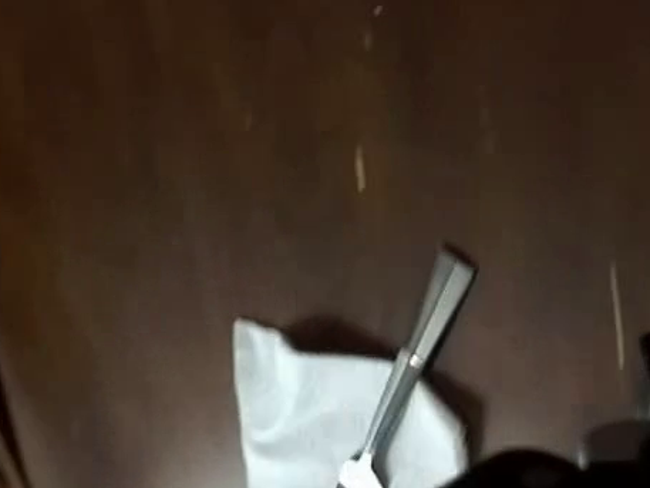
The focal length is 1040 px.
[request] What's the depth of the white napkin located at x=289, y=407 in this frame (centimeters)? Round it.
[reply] 55
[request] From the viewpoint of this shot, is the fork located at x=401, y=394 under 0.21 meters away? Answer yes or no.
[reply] No.
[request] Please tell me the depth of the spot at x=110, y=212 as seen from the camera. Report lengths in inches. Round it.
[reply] 23
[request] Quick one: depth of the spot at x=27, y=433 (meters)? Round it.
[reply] 0.72
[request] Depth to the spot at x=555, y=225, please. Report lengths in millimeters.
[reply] 413
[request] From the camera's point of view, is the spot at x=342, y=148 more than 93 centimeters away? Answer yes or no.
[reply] No.
